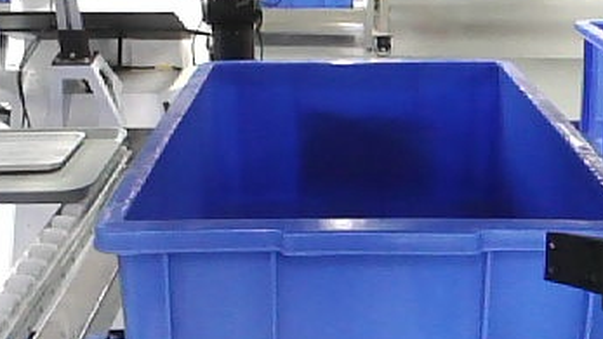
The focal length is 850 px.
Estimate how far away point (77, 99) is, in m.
1.67
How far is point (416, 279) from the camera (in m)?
0.55
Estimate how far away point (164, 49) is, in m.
1.74
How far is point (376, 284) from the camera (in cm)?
55.1
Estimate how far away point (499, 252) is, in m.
0.53
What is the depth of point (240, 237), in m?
0.52
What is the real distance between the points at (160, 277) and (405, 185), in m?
0.49
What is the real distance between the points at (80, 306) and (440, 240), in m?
0.37
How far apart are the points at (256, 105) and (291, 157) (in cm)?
7.3
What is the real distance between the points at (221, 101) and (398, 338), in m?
0.48
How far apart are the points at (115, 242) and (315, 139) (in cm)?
48.0
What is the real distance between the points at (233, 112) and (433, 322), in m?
0.48
